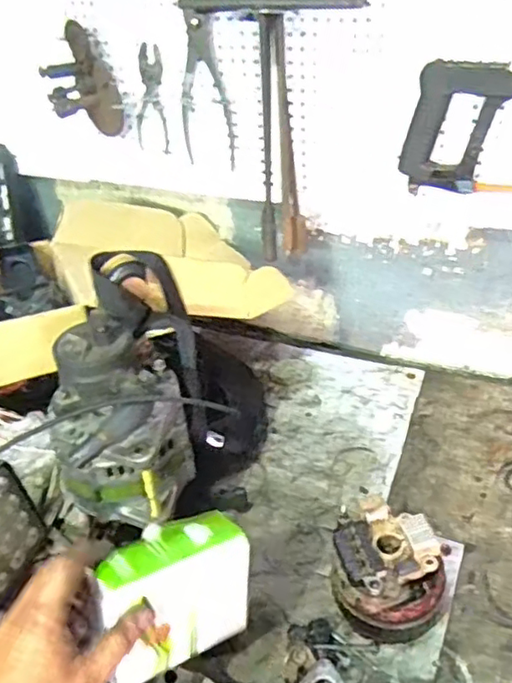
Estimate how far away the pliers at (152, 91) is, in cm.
86.9
